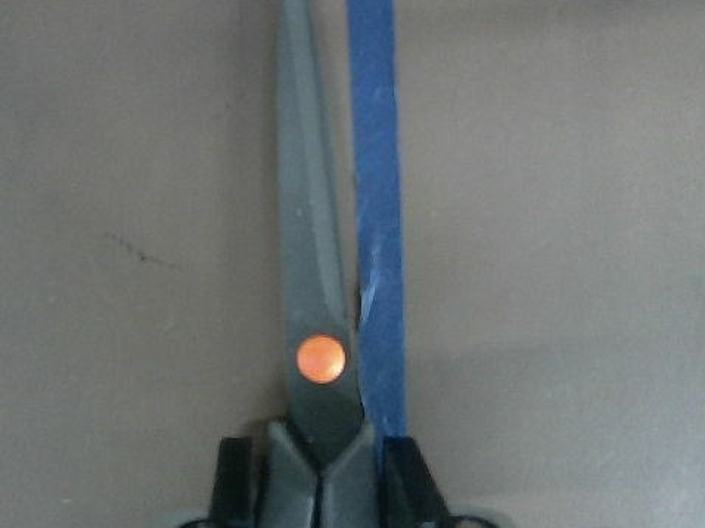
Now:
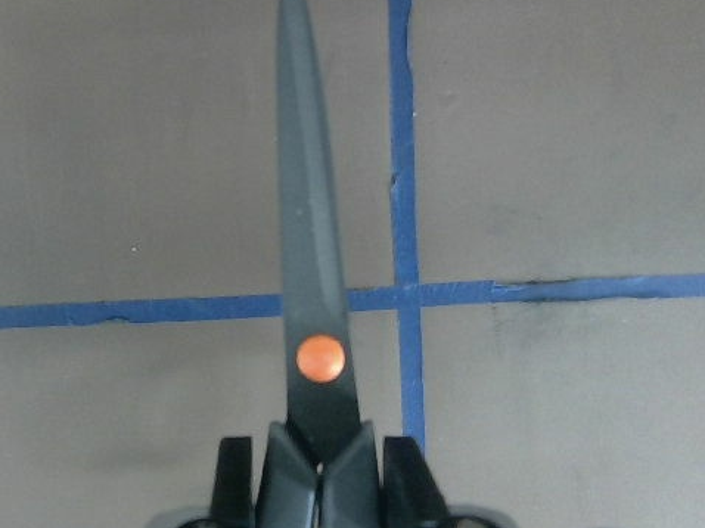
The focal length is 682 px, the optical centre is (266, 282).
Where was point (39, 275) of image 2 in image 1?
out of view
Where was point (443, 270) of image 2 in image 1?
out of view
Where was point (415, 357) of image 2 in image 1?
[379, 11]
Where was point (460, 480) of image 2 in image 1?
[470, 267]
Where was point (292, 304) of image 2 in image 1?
moved
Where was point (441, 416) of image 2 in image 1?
[433, 136]
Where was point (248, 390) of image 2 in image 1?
[35, 76]
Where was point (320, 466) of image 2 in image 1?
moved
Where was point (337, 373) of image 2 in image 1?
moved
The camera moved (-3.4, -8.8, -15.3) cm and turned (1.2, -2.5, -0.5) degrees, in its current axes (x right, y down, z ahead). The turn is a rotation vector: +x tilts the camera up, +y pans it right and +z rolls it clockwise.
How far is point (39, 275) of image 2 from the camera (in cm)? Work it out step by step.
Match in image 1: out of view, so can't triangulate
Depth by eye ~ 29.4 cm
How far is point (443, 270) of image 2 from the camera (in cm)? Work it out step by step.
Match in image 1: out of view, so can't triangulate
Depth by eye ~ 29.7 cm
